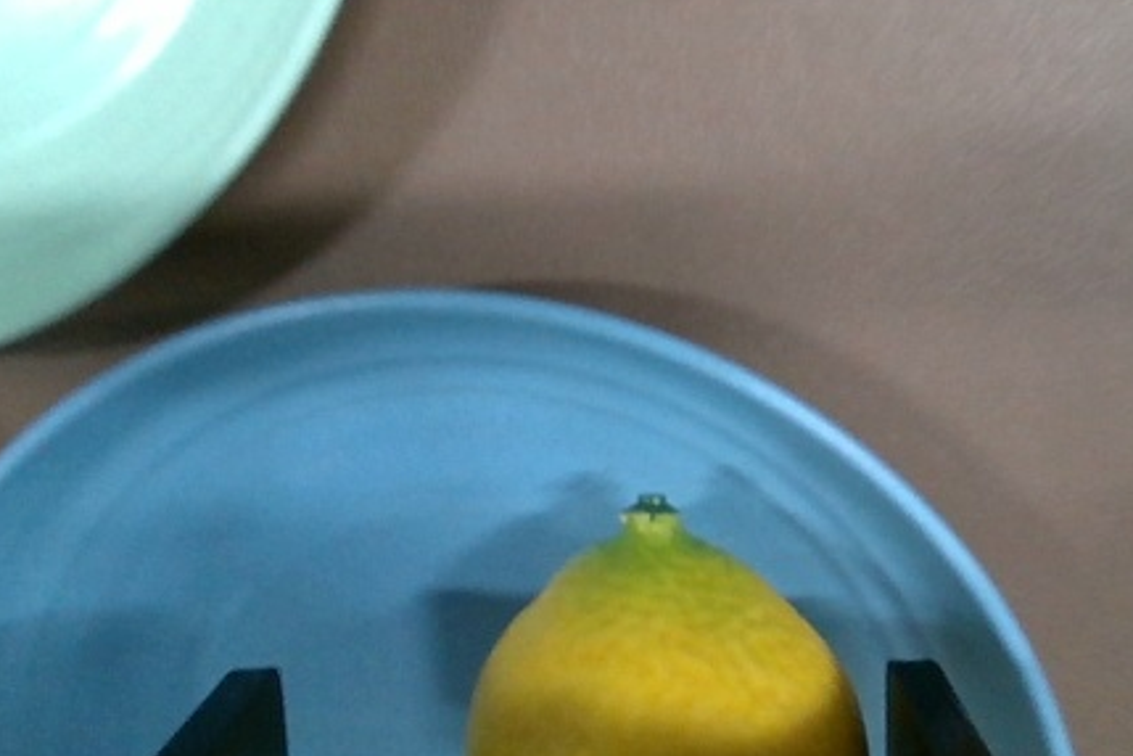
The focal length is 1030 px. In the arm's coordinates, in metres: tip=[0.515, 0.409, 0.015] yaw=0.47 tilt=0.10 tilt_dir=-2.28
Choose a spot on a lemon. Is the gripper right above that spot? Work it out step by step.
Lemon: at (666, 749)
Going straight down, the gripper lands at: (588, 677)
Offset right in the image ~ 0.015 m
Offset up in the image ~ 0.012 m, ignoring height (the point only appears below the landing spot because of the viewpoint)
Image right, in the arm's axes = (cos(yaw), sin(yaw)) = (cos(0.47), sin(0.47)) = (0.892, 0.453)
Image up, in the arm's axes = (-sin(yaw), cos(yaw)) = (-0.453, 0.892)
Move = offset right * image right + offset up * image up = 0.015 * (0.892, 0.453) + 0.012 * (-0.453, 0.892) = (0.008, 0.017) m
New position = tip + move = (0.515, 0.409) + (0.008, 0.017) = (0.523, 0.426) m
Length of the move = sqrt(0.008**2 + 0.017**2) = 0.019 m
Lined up (within 0.02 m)? 0.019 < 0.02, so yes
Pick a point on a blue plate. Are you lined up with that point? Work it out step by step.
Blue plate: at (204, 540)
Going straight down, the gripper lands at: (588, 677)
Offset right in the image ~ -0.066 m
Offset up in the image ~ 0.020 m
Image right, in the arm's axes = (cos(yaw), sin(yaw)) = (cos(0.47), sin(0.47)) = (0.892, 0.453)
Image up, in the arm's axes = (-sin(yaw), cos(yaw)) = (-0.453, 0.892)
Move = offset right * image right + offset up * image up = -0.066 * (0.892, 0.453) + 0.020 * (-0.453, 0.892) = (-0.068, -0.012) m
New position = tip + move = (0.515, 0.409) + (-0.068, -0.012) = (0.447, 0.397) m
Length of the move = sqrt((-0.068)**2 + (-0.012)**2) = 0.069 m
Lined up (within 0.02 m)? 0.069 >= 0.02, so no
